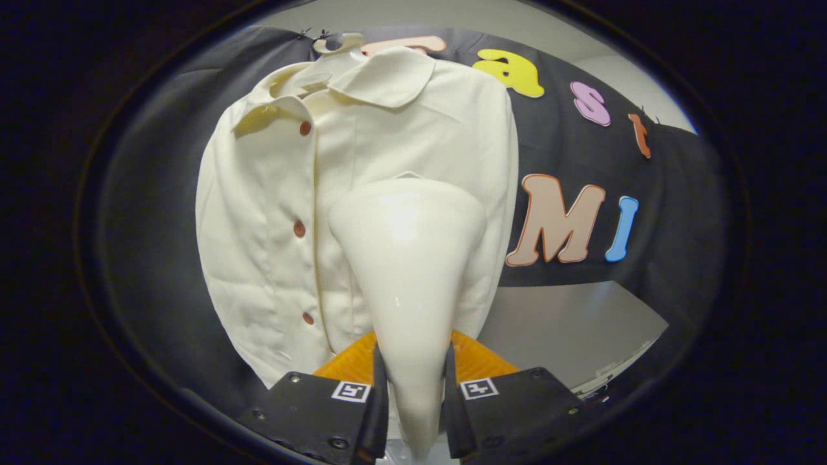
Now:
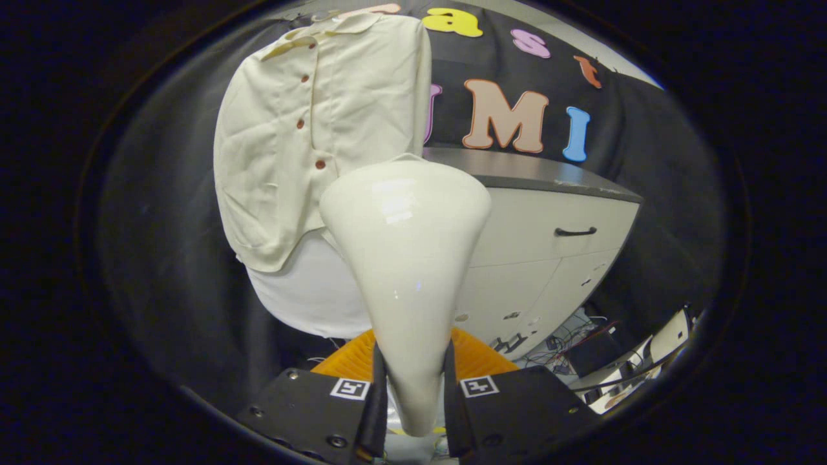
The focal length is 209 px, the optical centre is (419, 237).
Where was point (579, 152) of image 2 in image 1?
[620, 250]
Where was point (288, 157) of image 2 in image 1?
[305, 346]
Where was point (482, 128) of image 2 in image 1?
[531, 242]
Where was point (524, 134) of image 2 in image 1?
[572, 242]
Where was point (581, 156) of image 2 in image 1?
[621, 254]
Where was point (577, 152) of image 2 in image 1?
[619, 251]
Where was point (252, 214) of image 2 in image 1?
[271, 363]
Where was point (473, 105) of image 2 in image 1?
[526, 213]
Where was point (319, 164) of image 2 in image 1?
hidden
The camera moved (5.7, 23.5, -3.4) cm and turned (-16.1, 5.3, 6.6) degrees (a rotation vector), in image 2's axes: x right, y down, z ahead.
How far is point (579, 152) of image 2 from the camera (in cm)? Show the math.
Same point in image 1: (620, 250)
Lens distortion: too large to triangulate
Depth by eye: about 61.5 cm
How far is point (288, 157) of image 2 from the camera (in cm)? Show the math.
Same point in image 1: (305, 346)
Lens distortion: too large to triangulate
Depth by eye: about 23.4 cm
